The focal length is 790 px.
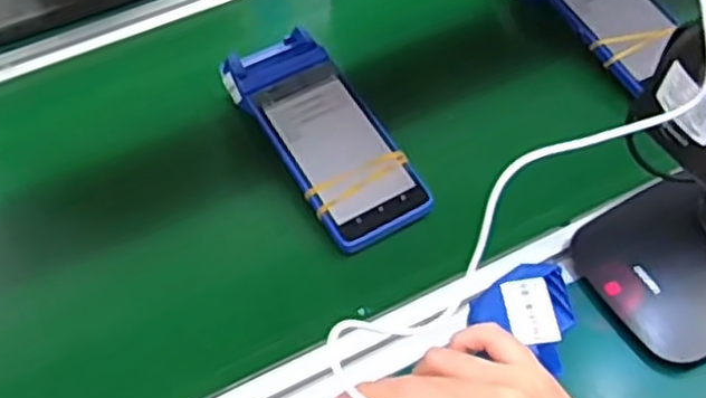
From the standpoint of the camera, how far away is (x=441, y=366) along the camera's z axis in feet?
1.358

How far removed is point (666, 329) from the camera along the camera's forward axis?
0.515m

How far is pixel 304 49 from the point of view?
0.678 metres

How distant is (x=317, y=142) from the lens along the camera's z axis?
61.0 centimetres

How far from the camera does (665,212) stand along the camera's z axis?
0.536 metres

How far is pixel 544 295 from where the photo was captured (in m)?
0.451

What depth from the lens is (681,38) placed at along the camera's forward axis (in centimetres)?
39.3

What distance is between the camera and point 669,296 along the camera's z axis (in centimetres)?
52.3

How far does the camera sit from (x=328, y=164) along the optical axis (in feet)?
1.983

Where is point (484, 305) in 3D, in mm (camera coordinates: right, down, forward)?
(76, 61, 459)

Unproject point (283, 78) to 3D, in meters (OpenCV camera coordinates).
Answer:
(-0.057, -0.100, 0.650)
